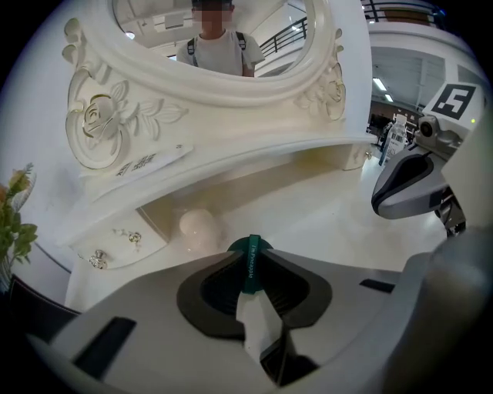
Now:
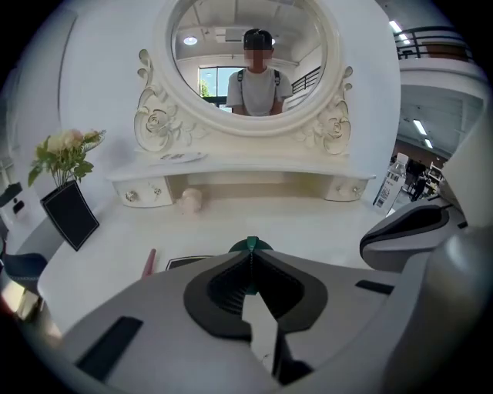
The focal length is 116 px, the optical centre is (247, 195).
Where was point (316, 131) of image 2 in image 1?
[319, 95]
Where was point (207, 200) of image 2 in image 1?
[219, 216]
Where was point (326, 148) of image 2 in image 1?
[328, 113]
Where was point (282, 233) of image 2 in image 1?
[345, 227]
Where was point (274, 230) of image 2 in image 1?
[336, 227]
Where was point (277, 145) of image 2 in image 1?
[283, 116]
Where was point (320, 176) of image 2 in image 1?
[333, 146]
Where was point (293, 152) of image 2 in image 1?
[300, 122]
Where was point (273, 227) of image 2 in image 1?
[332, 223]
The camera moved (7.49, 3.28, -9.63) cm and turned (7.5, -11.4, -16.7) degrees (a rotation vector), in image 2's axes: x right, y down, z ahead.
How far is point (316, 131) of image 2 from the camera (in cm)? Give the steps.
Match in image 1: (319, 95)
Lens distortion: too large to triangulate
Depth ~ 28.7 cm
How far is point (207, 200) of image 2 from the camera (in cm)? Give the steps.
Match in image 1: (219, 216)
Lens distortion: small
Corrected for the turn = (219, 216) rotated by (-7.5, 11.4, 16.7) degrees = (235, 225)
Shift in x = 235 - 207 = 28 px
Pixels from centre = 235 - 247 = -12 px
Depth = (focal length * move right - pixels from centre * move ahead) / shift = (116 * 7.49 - (-12) * (-9.63)) / 28 = (868.84 - 115.56) / 28 = 753.28 / 28 = 26.9 cm
